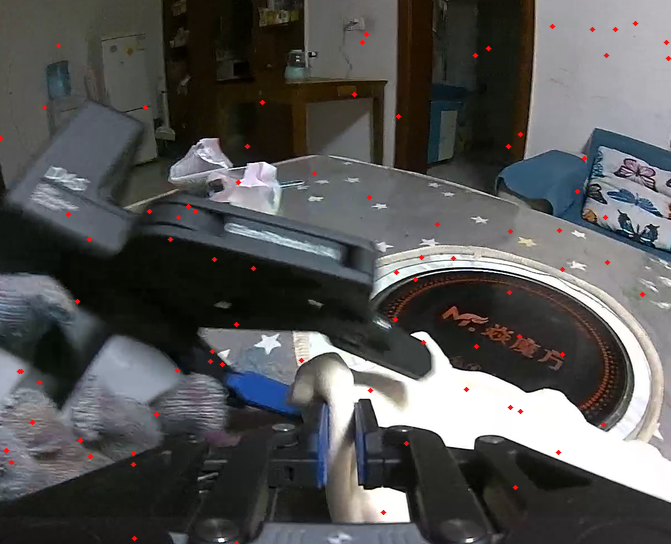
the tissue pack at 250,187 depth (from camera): 0.49 m
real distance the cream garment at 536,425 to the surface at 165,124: 4.61 m
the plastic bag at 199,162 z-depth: 0.58 m
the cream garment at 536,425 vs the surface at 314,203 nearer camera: the cream garment at 536,425
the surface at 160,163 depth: 3.85 m
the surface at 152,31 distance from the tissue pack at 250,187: 4.48 m
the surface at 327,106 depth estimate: 2.75 m
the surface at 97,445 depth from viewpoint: 0.10 m
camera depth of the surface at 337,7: 2.44 m
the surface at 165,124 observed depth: 4.03 m
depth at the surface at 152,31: 3.68 m
